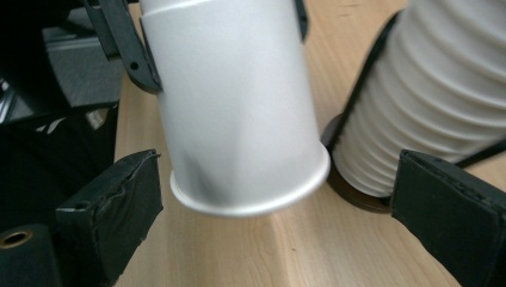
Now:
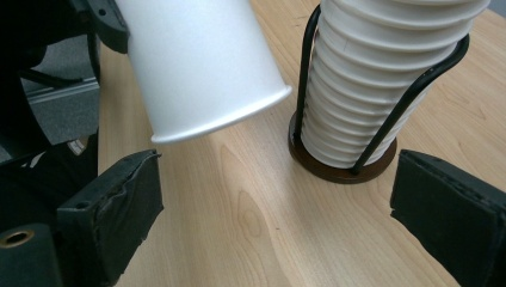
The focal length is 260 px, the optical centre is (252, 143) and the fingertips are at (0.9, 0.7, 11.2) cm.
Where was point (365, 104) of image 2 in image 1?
[422, 147]
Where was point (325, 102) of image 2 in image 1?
[372, 129]
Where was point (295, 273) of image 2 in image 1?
out of view
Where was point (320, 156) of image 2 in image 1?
[351, 179]
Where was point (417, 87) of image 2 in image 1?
[497, 148]
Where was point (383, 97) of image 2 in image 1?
[448, 145]
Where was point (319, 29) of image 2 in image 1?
[389, 52]
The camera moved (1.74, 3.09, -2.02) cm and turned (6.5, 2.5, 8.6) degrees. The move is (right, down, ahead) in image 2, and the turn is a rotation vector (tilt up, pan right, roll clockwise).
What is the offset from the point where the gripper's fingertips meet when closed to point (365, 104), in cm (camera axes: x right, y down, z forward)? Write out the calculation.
Match in image 1: (422, 147)
Lens distortion: small
Without the rotation = (422, 147) rotated by (-6.5, -2.5, -8.6) degrees = (408, 152)
Shift in y = 152 - 104 = 48 px
Pixels from centre = 152 - 143 = 9 px
Depth = (focal length * move down - pixels from centre * move ahead) / shift = (260 * 3.09 - 9 * (-2.02)) / 48 = (803.4 - (-18.18)) / 48 = 821.58 / 48 = 17.1 cm
Right of the camera = (x - centre x) * depth / focal length = (365 - 252) * 17.1 / 260 = 7.4 cm
Down from the camera = (y - centre y) * depth / focal length = (104 - 143) * 17.1 / 260 = -2.6 cm
Offset = (right, down, depth) - fingertips = (7.4, -2.6, 17.1) - (0.9, 0.7, 11.2) = (6.5, -3.3, 5.9) cm
Is that point where the fingertips would close? no
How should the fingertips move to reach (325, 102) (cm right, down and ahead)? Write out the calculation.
Match in image 1: (372, 129)
Lens distortion: small
Without the rotation = (372, 129) rotated by (-6.5, -2.5, -8.6) degrees = (357, 142)
Shift in y = 142 - 102 = 40 px
Pixels from centre = 142 - 143 = -1 px
Depth = (focal length * move down - pixels from centre * move ahead) / shift = (260 * 3.09 - (-1) * (-2.02)) / 40 = (803.4 - 2.02) / 40 = 801.38 / 40 = 20.0 cm
Right of the camera = (x - centre x) * depth / focal length = (325 - 252) * 20.0 / 260 = 5.6 cm
Down from the camera = (y - centre y) * depth / focal length = (102 - 143) * 20.0 / 260 = -3.2 cm
Offset = (right, down, depth) - fingertips = (5.6, -3.2, 20.0) - (0.9, 0.7, 11.2) = (4.7, -3.9, 8.8) cm
Is that point where the fingertips would close? no
